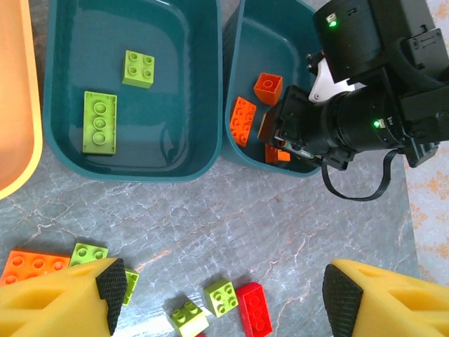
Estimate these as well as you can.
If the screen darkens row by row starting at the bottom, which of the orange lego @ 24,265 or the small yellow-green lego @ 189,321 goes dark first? the small yellow-green lego
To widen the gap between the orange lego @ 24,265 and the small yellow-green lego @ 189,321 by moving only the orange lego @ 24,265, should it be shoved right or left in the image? left
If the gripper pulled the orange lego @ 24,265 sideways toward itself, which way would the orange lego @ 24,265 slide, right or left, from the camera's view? right
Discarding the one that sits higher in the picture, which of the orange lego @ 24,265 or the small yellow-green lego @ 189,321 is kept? the small yellow-green lego
